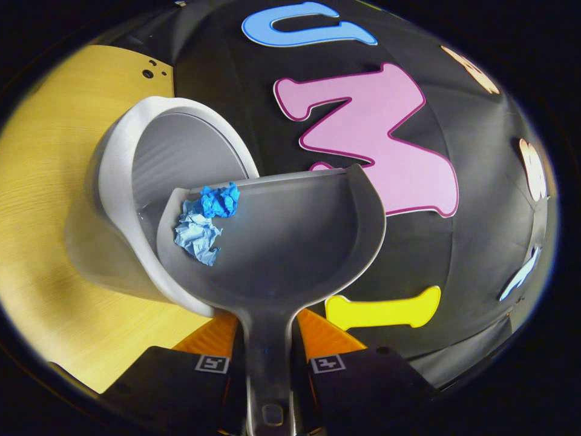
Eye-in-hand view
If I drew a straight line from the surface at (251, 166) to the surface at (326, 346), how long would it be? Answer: approximately 23.4 centimeters
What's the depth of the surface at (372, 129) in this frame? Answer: approximately 29.0 centimeters
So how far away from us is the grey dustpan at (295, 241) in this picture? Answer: approximately 17.3 centimeters
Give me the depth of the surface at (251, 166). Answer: approximately 24.3 centimeters
